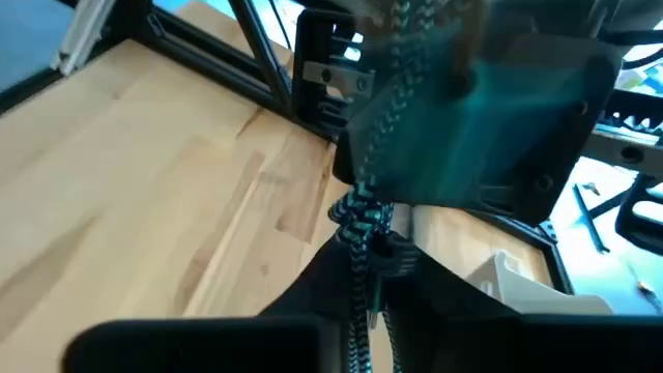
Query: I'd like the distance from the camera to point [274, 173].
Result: Approximately 415 millimetres.
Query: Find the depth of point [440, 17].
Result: It's 79 millimetres away.
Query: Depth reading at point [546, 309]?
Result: That's 438 millimetres.
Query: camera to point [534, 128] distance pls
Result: Close to 97 millimetres.
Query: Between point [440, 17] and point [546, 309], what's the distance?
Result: About 482 millimetres apart.
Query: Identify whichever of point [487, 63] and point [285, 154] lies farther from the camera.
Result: Looks like point [285, 154].
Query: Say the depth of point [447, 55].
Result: Approximately 81 millimetres.
